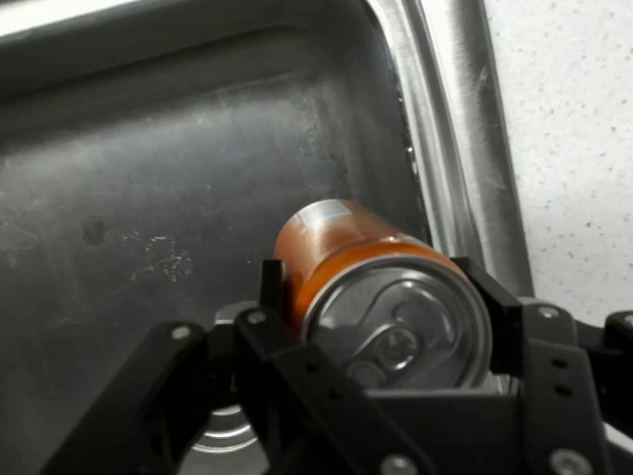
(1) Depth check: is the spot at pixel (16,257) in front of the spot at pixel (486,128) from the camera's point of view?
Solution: Nope.
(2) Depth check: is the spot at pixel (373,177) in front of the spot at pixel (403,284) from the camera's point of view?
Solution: Nope.
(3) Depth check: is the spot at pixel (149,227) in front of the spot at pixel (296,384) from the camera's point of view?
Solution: Nope.
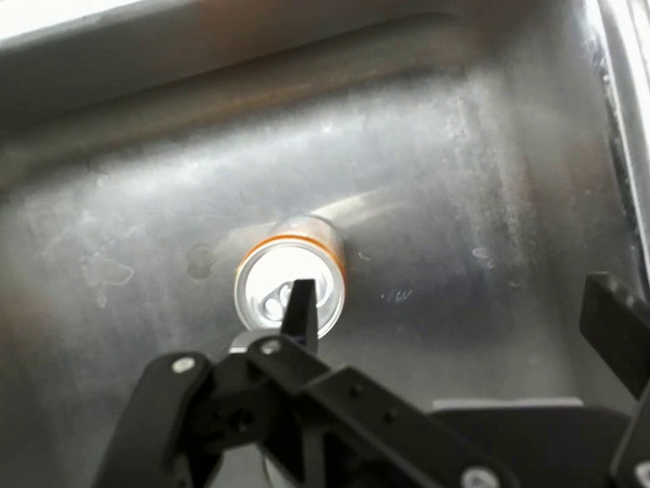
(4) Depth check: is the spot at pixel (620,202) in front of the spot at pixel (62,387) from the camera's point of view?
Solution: Yep.
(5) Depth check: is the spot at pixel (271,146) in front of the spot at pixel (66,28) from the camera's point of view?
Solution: Nope.
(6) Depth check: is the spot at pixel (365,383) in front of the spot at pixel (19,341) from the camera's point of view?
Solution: Yep.
